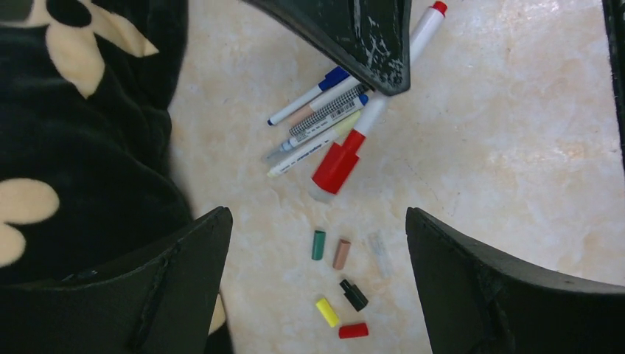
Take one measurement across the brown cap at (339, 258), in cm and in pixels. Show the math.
True size ≈ 3.3 cm
Edge pixels: (336, 269), (345, 239)
Apparent size = √((345 - 336)² + (269 - 239)²) = 31 px
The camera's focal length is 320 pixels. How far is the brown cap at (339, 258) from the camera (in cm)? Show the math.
Depth = focal length · true size / apparent size = 320 · 3.3 / 31 = 34.1 cm
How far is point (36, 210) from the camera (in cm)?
28.3
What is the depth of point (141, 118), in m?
0.367
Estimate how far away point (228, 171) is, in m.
0.387
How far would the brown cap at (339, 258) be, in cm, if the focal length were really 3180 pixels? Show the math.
Depth = focal length · true size / apparent size = 3180 · 3.3 / 31 = 338.5 cm
